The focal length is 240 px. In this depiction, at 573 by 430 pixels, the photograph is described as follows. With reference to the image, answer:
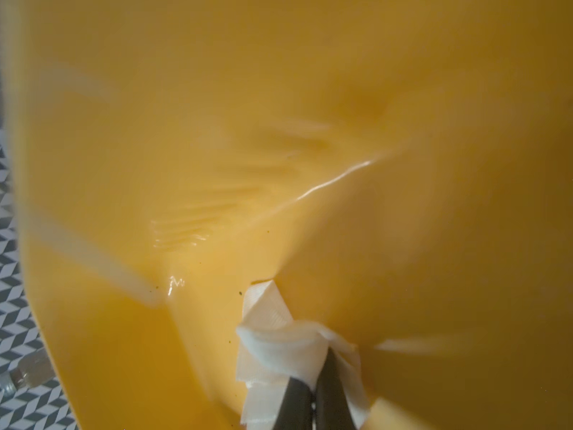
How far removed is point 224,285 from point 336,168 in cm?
8.9

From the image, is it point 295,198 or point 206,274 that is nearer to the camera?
point 295,198

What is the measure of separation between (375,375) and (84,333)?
169 millimetres

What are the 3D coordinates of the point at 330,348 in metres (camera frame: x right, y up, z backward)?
(0.016, -0.044, -0.082)

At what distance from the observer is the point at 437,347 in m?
0.069

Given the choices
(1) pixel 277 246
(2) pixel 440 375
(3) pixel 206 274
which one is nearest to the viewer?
(2) pixel 440 375

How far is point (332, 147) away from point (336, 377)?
0.211 ft

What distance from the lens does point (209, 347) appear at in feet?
0.514

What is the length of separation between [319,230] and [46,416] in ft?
2.966

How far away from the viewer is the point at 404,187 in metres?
0.062

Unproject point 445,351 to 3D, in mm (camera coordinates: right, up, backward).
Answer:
(47, -38, -67)

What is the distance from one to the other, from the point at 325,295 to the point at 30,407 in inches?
34.74

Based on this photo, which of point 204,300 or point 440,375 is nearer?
point 440,375

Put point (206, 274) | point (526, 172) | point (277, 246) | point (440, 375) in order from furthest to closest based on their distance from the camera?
point (206, 274), point (277, 246), point (440, 375), point (526, 172)

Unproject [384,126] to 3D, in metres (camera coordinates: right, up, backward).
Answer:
(0.025, 0.021, -0.060)

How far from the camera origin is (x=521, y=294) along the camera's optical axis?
0.166 feet

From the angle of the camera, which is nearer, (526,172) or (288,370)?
(526,172)

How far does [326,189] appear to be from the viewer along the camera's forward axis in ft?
0.252

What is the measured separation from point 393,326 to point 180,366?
0.161 m

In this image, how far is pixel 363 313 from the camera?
0.270 ft

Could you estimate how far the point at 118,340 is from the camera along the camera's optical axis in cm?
15.9

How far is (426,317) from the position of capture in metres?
0.069

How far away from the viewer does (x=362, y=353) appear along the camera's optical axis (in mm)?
86
